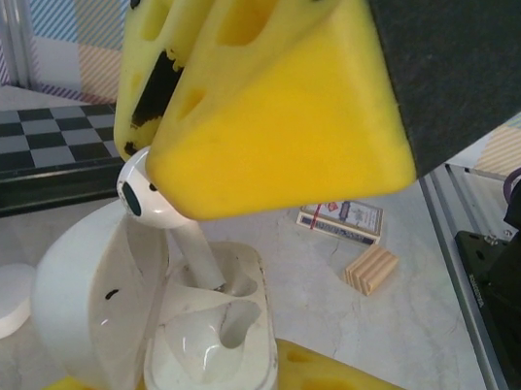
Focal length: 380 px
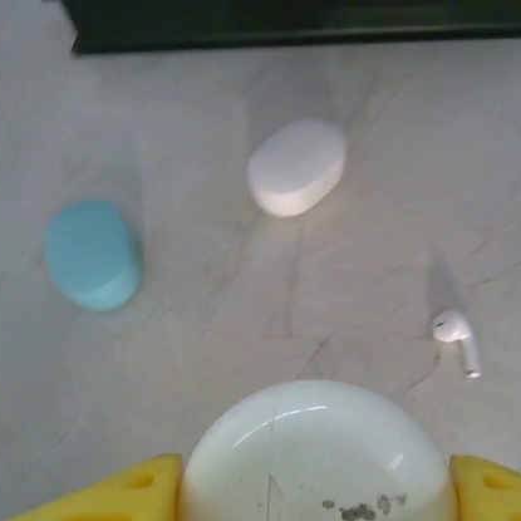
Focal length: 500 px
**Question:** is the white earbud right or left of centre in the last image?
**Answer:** Right

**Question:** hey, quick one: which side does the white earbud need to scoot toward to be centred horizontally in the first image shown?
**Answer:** Right

